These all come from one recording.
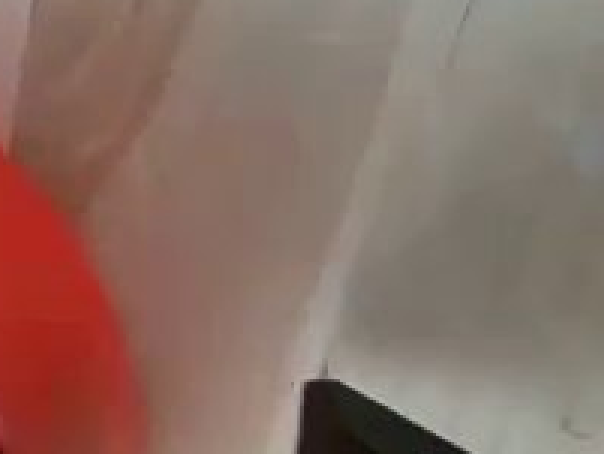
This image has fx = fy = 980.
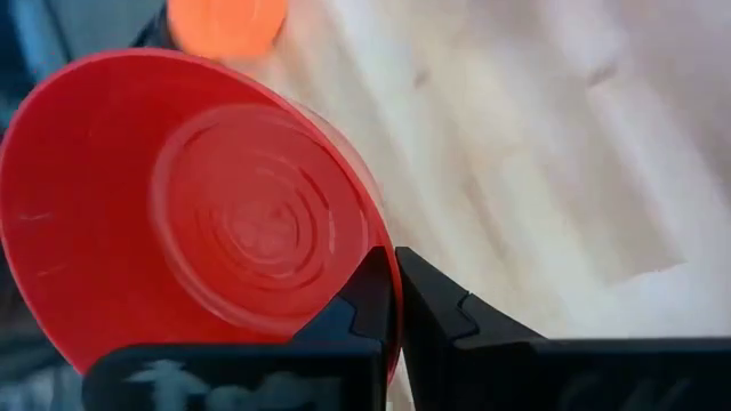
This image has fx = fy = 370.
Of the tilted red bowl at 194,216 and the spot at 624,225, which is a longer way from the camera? That's the spot at 624,225.
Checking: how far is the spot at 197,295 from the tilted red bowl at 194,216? Best guess: 3.4 centimeters.
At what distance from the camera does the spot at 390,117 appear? I'd estimate 29.9 centimeters.
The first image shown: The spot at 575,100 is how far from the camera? Looks like 10.6 centimeters.
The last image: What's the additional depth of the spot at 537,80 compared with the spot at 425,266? Just about 15.4 centimeters.
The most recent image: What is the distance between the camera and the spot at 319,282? 14.6 centimeters or so.
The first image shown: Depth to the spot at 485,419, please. About 11.9 centimeters.
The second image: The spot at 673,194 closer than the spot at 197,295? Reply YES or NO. NO
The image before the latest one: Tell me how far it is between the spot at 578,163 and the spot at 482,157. ~0.9 centimeters
